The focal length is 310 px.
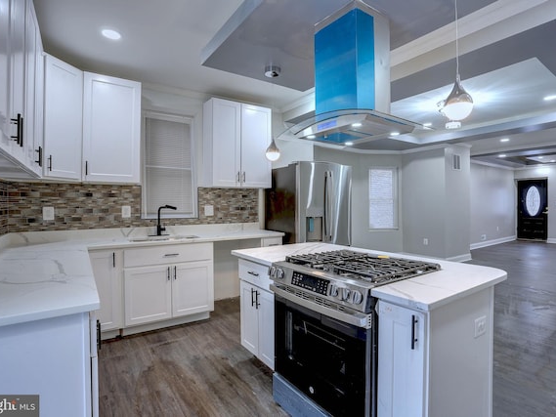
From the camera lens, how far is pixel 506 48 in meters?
2.18

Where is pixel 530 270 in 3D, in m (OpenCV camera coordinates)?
(4.73, 1.15, 5.63)

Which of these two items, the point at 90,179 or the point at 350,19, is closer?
the point at 350,19

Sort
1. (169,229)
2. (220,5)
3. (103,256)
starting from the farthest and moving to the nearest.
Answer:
(169,229), (103,256), (220,5)

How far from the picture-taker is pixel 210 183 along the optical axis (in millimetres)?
3678

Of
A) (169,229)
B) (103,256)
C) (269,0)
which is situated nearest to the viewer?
(269,0)

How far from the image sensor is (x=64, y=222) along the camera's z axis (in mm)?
3078

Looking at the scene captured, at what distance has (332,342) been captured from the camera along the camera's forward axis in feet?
5.11

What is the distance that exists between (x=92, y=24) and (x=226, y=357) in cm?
285

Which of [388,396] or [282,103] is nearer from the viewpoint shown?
[388,396]

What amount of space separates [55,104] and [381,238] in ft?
20.0

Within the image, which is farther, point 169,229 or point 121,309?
point 169,229

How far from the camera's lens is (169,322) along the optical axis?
127 inches

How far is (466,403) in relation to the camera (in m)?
1.46

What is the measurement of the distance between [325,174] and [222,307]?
2138mm

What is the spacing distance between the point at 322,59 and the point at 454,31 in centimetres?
112

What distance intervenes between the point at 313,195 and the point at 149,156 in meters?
2.03

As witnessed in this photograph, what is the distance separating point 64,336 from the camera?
1.11 metres

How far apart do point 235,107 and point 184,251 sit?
183 centimetres

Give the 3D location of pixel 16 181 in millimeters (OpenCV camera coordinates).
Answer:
(-2346, -246, 2790)

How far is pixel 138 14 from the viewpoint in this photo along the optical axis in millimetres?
2259

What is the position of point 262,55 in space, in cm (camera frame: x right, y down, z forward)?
(-12, -120, 239)

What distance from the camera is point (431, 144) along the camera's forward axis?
6.06 m
